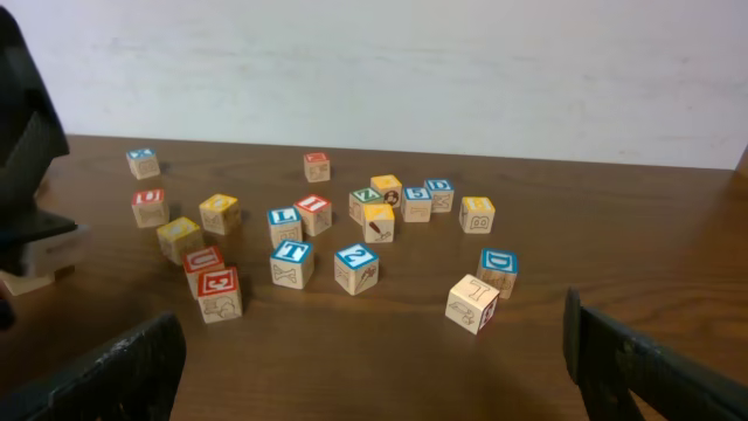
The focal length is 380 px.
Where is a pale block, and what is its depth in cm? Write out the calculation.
Pixel: (476, 209)
Edge pixels: (477, 197), (477, 233)
Size in pixels = 233 - 197 = 36 px
Actual size ≈ 4.1 cm
Depth = focal length × actual size / size in pixels = 380 × 4.1 / 36 = 43.3 cm
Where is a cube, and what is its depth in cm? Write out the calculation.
Pixel: (292, 259)
Edge pixels: (292, 241), (292, 288)
Size in pixels = 288 - 241 = 47 px
Actual size ≈ 4.2 cm
Depth = focal length × actual size / size in pixels = 380 × 4.2 / 47 = 34.0 cm
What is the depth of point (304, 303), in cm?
33.0
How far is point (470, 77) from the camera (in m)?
0.561
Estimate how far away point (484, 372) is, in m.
0.277
